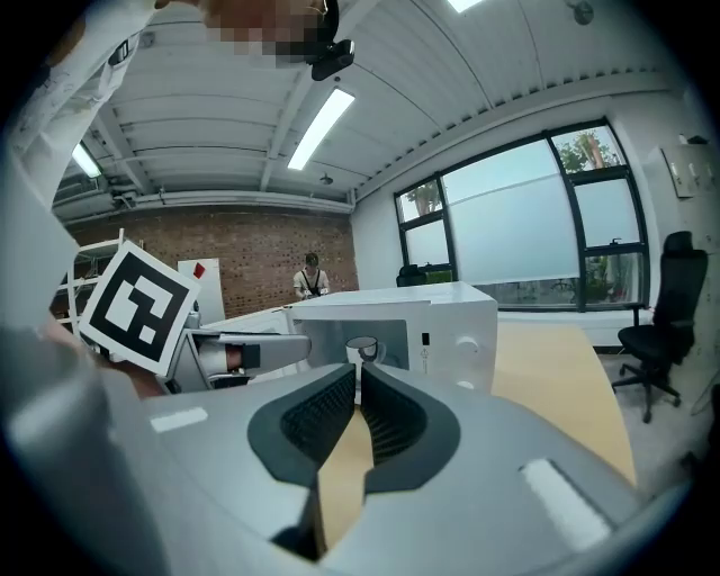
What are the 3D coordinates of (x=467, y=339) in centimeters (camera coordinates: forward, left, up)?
(22.2, -15.8, -8.1)

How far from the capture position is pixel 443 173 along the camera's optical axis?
86.18 inches

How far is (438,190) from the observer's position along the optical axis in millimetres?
2300

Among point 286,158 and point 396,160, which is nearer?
point 286,158

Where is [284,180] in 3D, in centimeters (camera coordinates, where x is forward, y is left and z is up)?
(248.3, 130.6, 177.8)

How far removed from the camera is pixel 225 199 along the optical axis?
6.667ft

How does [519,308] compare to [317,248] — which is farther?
[317,248]

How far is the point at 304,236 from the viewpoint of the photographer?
3.093m

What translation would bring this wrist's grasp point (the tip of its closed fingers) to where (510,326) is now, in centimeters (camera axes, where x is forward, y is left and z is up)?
(48.4, -65.8, -13.0)

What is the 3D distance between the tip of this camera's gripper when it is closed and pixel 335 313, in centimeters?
24.1

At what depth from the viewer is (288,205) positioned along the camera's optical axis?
2746 mm

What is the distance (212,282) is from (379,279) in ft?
9.059

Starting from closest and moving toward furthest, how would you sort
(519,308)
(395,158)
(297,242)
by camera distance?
(519,308)
(395,158)
(297,242)

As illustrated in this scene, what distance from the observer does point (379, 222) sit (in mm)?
3152

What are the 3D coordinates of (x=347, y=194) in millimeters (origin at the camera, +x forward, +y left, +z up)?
(3368, 294, 1943)

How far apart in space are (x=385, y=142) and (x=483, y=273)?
7.424 feet

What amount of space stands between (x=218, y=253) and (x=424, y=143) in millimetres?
3567

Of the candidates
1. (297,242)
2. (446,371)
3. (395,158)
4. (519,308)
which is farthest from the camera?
(297,242)

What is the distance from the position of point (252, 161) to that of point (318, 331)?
2.703 meters

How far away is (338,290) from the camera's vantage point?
349.9cm

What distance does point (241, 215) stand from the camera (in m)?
2.425

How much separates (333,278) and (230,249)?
196.8cm

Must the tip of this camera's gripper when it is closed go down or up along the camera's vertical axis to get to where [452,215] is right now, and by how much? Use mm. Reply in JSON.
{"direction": "up", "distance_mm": 1082}

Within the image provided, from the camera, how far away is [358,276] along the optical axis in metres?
3.812

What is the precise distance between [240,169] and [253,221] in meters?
0.886

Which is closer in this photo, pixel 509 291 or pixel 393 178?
pixel 509 291

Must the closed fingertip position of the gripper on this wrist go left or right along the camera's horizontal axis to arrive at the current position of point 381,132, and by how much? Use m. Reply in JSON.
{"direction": "right", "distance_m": 0.277}
